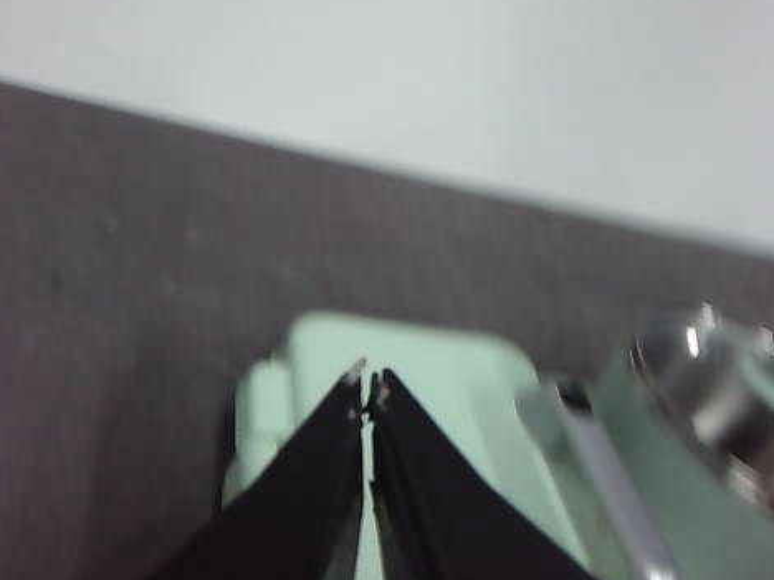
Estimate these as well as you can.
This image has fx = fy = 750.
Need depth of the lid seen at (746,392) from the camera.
~45.0 cm.
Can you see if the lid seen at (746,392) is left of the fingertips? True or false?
False.
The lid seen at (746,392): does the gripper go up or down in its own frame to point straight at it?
Down.
